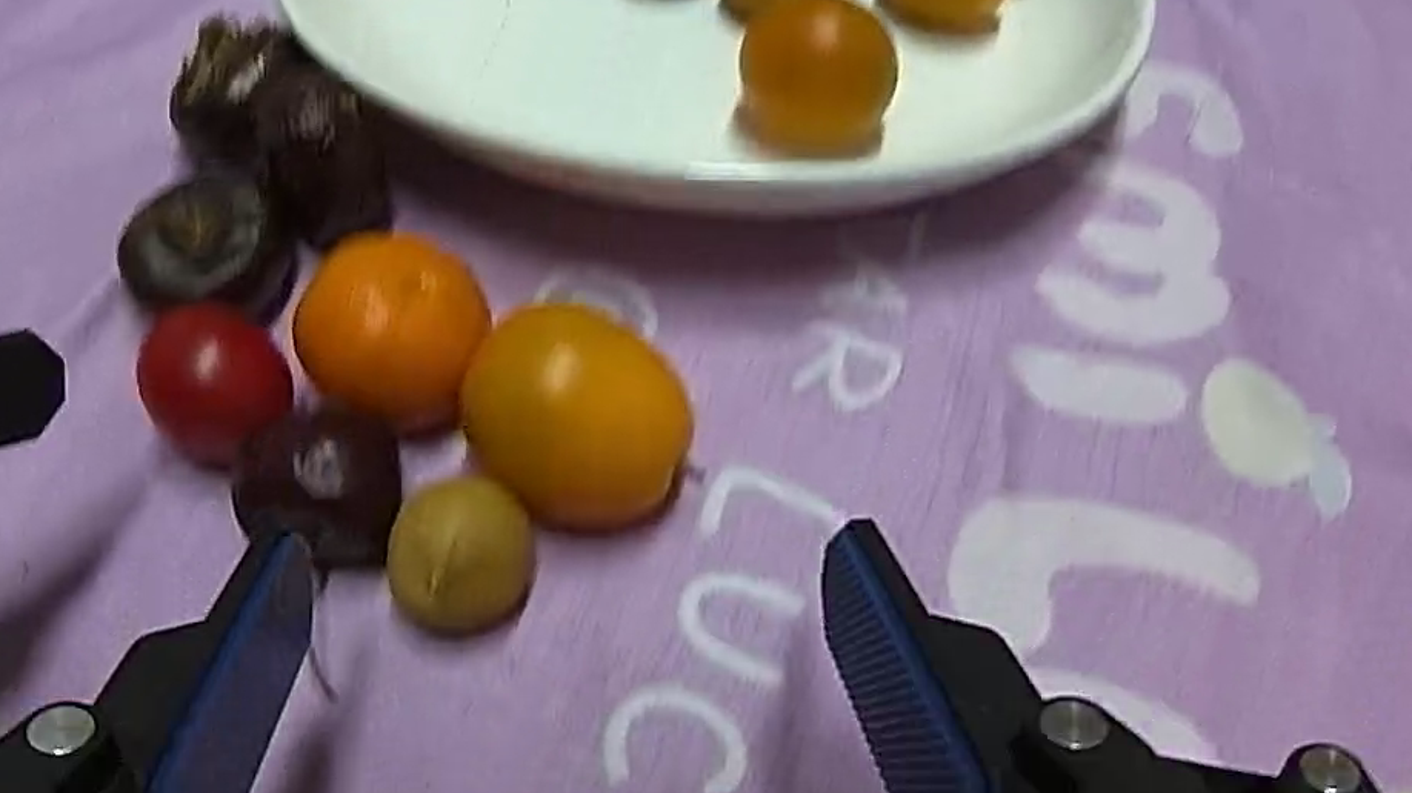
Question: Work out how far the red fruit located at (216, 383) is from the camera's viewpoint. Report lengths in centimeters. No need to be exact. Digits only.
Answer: 17

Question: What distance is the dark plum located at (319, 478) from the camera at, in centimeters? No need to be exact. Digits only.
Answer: 15

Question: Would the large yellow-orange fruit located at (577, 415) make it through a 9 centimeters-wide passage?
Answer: yes

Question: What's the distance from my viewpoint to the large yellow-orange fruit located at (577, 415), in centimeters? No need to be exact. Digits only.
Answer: 15

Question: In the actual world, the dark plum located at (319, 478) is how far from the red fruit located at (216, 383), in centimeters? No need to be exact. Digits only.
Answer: 3

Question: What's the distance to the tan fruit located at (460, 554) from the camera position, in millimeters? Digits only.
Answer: 146

